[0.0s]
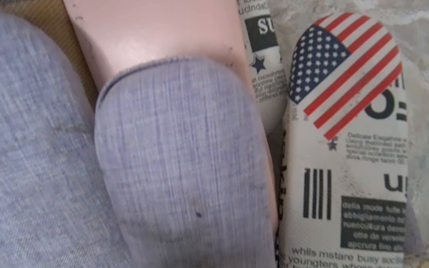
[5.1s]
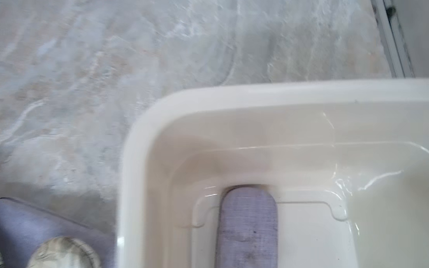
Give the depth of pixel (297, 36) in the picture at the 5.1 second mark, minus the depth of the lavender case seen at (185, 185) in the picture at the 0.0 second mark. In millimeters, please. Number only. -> 290
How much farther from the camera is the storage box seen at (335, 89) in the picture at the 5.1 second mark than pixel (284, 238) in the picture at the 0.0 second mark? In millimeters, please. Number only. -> 21
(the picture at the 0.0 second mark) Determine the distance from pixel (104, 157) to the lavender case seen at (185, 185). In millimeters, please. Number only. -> 30
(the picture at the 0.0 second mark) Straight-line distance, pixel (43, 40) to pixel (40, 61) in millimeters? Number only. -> 8
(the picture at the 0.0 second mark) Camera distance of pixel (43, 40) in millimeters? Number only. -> 96
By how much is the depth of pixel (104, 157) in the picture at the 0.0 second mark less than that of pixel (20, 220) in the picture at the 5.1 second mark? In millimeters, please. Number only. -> 165
